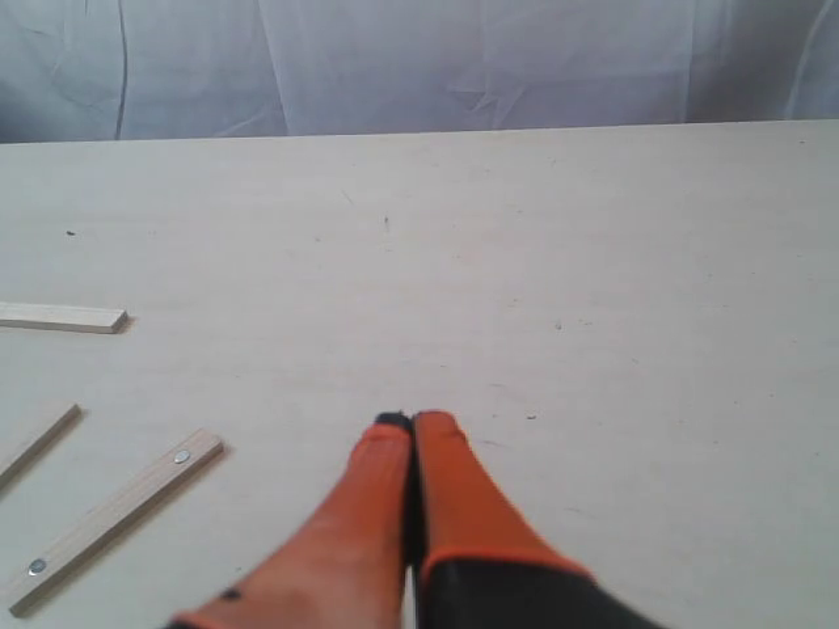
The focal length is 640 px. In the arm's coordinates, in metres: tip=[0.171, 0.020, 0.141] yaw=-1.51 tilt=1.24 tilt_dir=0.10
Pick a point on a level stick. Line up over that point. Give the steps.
Level stick: at (60, 319)
Where the gripper would land: below the image
Gap right in the image ≈ -0.254 m
Gap up in the image ≈ 0.253 m
Image right, in the arm's axes = (cos(yaw), sin(yaw)) = (cos(-1.51), sin(-1.51)) = (0.061, -0.998)
Image up, in the arm's axes = (-sin(yaw), cos(yaw)) = (0.998, 0.061)
Move = gap right * image right + gap up * image up = -0.254 * (0.061, -0.998) + 0.253 * (0.998, 0.061) = (0.237, 0.269) m
Target = tip + move = (0.171, 0.020) + (0.237, 0.269) = (0.408, 0.289) m
Distance to move = sqrt(0.237^2 + 0.269^2) = 0.359 m
Lined up before moving (within 0.02 m)? 0.359 >= 0.02, so no
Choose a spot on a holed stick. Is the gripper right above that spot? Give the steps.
Holed stick: at (112, 519)
Where the gripper would land: below the image
Gap right in the image ≈ -0.160 m
Gap up in the image ≈ 0.099 m
Image right, in the arm's axes = (cos(yaw), sin(yaw)) = (cos(-1.51), sin(-1.51)) = (0.061, -0.998)
Image up, in the arm's axes = (-sin(yaw), cos(yaw)) = (0.998, 0.061)
Move = gap right * image right + gap up * image up = -0.160 * (0.061, -0.998) + 0.099 * (0.998, 0.061) = (0.089, 0.166) m
Target = tip + move = (0.171, 0.020) + (0.089, 0.166) = (0.260, 0.186) m
Distance to move = sqrt(0.089^2 + 0.166^2) = 0.188 m
Lined up (within 0.02 m)? 0.188 >= 0.02, so no
